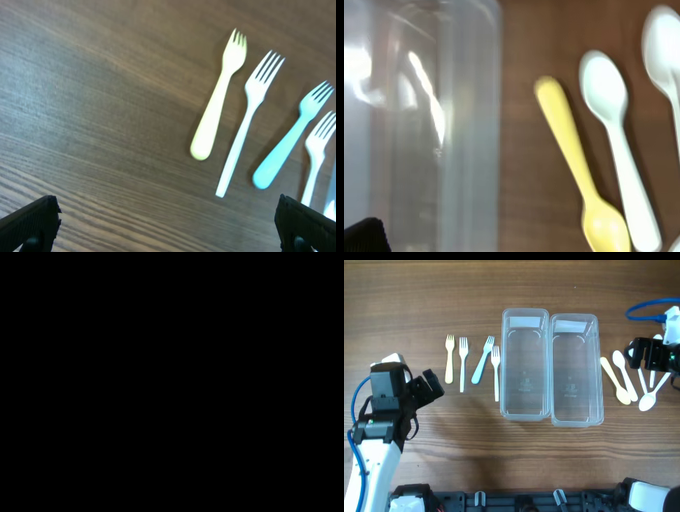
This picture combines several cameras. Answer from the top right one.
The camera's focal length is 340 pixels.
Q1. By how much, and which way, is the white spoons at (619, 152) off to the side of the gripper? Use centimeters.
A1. 5.5 cm right.

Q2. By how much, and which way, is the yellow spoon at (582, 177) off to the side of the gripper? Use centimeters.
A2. 2.6 cm right.

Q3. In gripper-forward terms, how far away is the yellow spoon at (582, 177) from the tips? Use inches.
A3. 5.9 in.

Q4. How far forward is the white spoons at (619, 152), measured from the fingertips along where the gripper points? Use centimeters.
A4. 15.6 cm.

